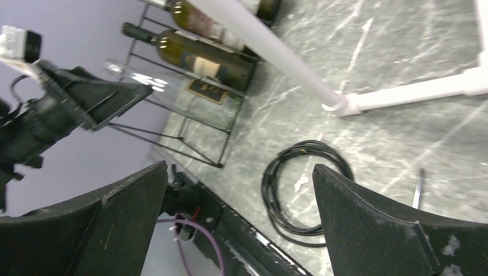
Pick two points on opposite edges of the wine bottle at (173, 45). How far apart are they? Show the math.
Real size: about 29.4 cm
Opposite edges: (122, 26), (252, 76)
Apparent size = sqrt((252 - 122)^2 + (76 - 26)^2) = 139 px
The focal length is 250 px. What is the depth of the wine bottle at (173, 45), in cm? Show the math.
Distance from the camera = focal length * real size / apparent size = 250 * 29.4 / 139 = 52.9 cm
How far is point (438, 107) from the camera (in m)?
0.335
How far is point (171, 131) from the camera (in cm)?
76.2
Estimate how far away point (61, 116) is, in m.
0.333
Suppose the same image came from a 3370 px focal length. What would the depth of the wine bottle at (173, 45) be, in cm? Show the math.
Distance from the camera = focal length * real size / apparent size = 3370 * 29.4 / 139 = 712.8 cm
